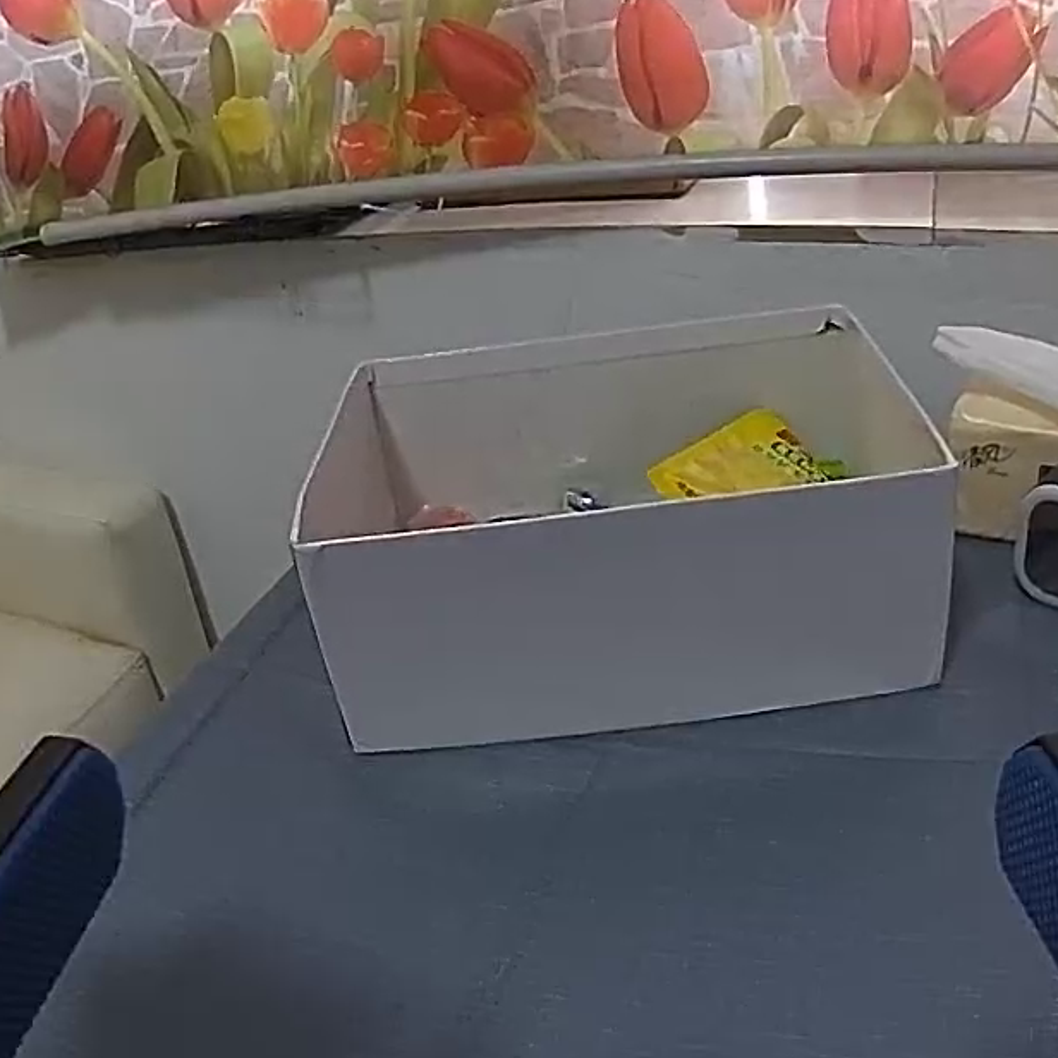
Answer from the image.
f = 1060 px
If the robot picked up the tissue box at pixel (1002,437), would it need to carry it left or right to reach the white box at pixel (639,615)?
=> Left.
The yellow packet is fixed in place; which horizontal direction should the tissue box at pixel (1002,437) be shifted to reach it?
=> Left.
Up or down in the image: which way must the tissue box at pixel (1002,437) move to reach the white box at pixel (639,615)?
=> Down.
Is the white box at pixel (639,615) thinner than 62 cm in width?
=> Yes.
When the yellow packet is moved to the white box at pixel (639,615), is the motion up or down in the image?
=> Down.
